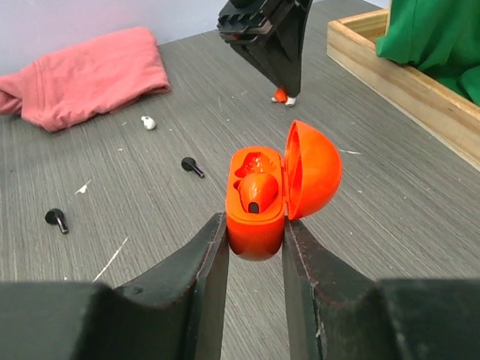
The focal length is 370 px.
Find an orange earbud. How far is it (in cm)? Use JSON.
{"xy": [258, 187], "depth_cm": 12.6}
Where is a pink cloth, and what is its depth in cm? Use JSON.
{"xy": [100, 75], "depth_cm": 52.6}
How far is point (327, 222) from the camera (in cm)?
33.7
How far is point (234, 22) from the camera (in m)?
0.334
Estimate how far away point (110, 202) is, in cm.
37.6
